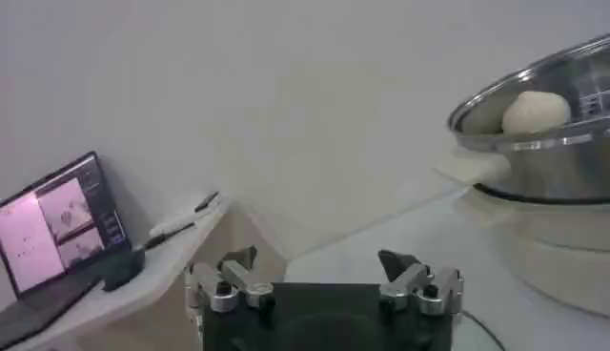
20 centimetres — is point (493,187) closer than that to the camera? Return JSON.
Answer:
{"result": false}
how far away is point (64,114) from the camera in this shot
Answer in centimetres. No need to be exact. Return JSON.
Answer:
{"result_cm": 72}
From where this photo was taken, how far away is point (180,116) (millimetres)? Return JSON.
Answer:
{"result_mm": 701}
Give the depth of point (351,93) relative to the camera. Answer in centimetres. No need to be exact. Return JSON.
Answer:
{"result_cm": 66}
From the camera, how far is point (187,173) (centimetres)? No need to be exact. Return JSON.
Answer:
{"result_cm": 74}
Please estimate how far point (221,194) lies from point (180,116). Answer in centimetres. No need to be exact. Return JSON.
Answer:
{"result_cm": 20}
